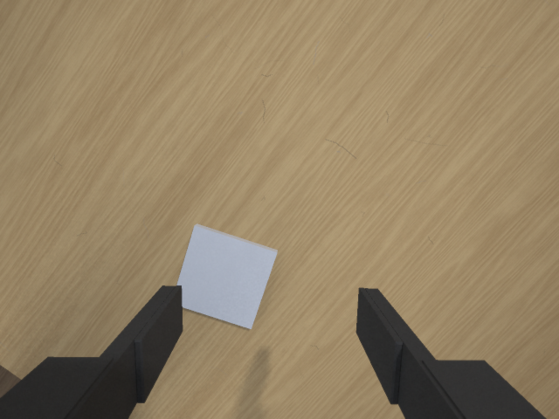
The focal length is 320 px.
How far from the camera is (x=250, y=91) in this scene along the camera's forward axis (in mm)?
243

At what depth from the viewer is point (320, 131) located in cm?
24.6

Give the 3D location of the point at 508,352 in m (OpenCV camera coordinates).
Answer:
(0.190, 0.118, 0.269)

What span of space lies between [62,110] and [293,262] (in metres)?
0.214

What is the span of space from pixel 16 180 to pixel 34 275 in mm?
79

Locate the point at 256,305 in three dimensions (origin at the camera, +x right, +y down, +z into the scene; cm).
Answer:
(-1.9, 7.7, 26.0)

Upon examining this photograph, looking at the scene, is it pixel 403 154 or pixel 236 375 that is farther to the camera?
pixel 236 375

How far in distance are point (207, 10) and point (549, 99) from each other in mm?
259

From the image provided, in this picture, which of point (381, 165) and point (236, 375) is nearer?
point (381, 165)

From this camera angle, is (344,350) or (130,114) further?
(344,350)

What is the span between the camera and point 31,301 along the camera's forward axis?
0.893ft

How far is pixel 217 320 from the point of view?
10.66 inches

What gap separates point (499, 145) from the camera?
24.4cm

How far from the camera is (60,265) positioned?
0.875 ft

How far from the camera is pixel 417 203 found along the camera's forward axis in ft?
0.828

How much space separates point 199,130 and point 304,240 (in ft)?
0.387

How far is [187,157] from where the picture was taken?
0.251 m
